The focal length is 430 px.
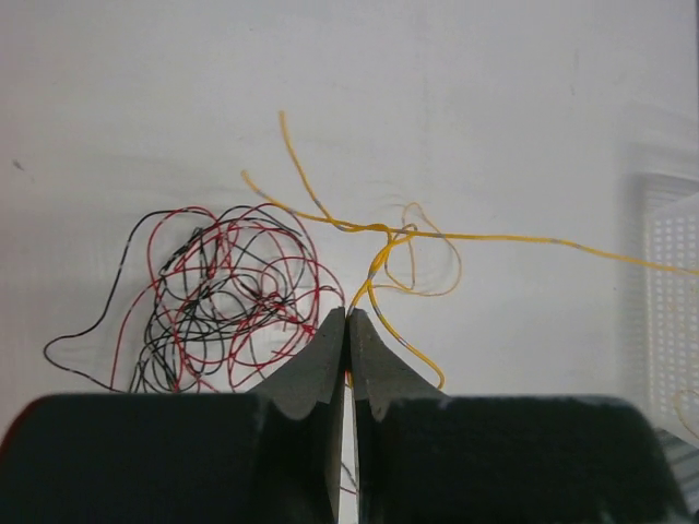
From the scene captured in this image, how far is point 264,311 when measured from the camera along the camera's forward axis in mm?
314

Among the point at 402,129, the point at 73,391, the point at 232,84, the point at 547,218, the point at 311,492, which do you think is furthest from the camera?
the point at 547,218

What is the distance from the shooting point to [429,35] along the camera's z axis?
394mm

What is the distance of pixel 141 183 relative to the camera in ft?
0.91

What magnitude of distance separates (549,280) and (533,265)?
0.098 ft

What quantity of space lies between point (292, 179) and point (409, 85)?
14.6 cm

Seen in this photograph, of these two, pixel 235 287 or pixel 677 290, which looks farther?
pixel 677 290

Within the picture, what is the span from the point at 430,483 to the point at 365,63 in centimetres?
38.1

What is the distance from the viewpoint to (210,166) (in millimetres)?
299

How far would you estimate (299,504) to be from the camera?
0.201ft

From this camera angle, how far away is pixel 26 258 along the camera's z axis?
0.816ft

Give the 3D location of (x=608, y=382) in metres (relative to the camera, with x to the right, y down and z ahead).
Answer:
(0.306, 0.136, 0.506)

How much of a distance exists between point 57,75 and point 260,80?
12.8 centimetres

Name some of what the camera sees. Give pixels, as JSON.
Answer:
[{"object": "yellow cable", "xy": [493, 237]}]

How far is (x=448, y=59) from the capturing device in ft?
1.33

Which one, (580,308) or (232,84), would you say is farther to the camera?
(580,308)

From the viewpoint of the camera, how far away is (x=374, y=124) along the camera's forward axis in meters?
0.36

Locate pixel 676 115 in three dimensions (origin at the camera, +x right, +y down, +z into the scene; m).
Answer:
(0.459, -0.217, 0.599)
